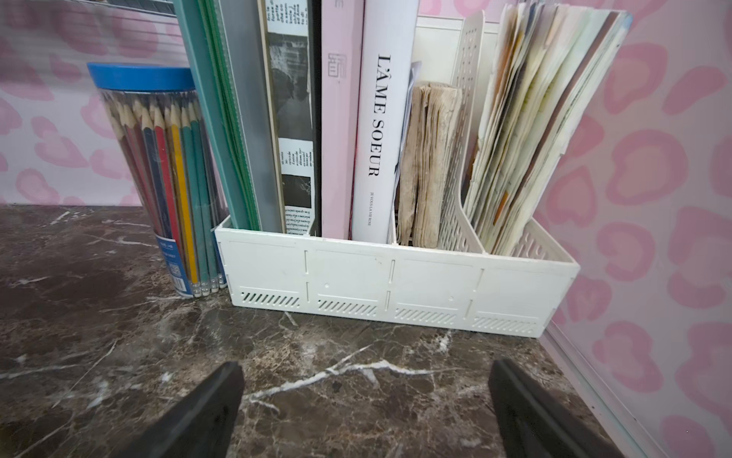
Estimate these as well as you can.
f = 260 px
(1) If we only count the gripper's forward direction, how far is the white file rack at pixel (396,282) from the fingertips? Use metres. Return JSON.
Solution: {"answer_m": 0.137}
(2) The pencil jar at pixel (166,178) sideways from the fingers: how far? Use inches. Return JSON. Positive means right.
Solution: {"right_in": -6.6}
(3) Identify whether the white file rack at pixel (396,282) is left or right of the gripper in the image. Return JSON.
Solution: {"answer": "right"}
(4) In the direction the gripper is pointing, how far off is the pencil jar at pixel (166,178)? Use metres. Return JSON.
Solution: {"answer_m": 0.149}
